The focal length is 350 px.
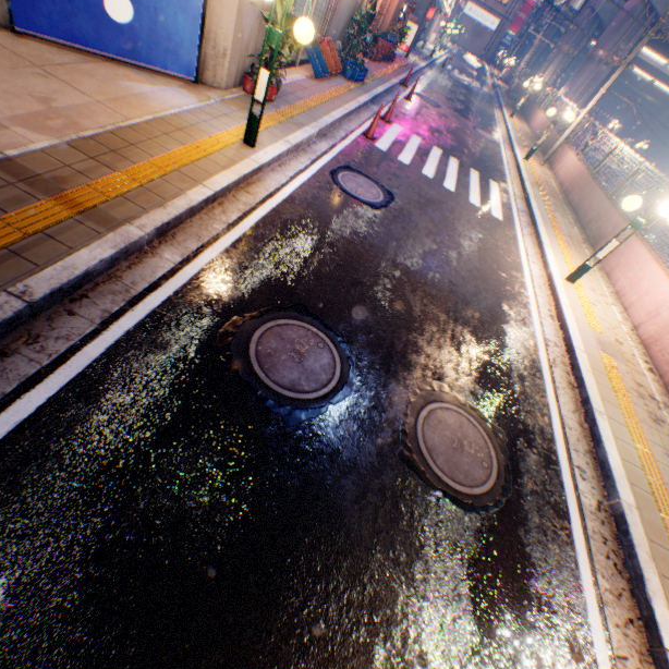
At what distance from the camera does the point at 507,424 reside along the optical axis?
14.8 feet

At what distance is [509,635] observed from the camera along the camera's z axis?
2.91m

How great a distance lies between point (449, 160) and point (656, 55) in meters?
25.3

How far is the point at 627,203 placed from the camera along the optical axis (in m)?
6.71

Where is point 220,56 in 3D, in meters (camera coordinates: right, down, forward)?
(-2.20, -5.36, 6.63)

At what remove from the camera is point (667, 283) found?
7.50 metres

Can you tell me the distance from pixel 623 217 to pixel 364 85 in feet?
31.0

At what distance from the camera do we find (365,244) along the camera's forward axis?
5937mm

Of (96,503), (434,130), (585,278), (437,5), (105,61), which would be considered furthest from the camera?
(437,5)

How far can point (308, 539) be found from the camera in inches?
108

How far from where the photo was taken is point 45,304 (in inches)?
116

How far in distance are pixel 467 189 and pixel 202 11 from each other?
7.71 meters

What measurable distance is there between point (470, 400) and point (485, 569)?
1882mm

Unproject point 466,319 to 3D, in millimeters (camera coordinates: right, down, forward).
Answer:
(2153, -240, 5718)

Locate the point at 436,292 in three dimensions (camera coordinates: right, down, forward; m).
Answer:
(1.70, -0.70, 5.87)

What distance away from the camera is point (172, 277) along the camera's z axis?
151 inches

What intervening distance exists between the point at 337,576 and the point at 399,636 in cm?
60

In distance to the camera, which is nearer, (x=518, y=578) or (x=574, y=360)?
(x=518, y=578)

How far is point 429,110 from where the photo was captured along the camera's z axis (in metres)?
15.5

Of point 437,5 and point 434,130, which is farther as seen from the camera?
point 437,5

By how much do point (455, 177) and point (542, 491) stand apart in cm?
937

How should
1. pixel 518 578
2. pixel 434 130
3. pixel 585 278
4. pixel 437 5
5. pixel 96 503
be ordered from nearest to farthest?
pixel 96 503, pixel 518 578, pixel 585 278, pixel 434 130, pixel 437 5

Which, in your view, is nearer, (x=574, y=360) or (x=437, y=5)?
(x=574, y=360)
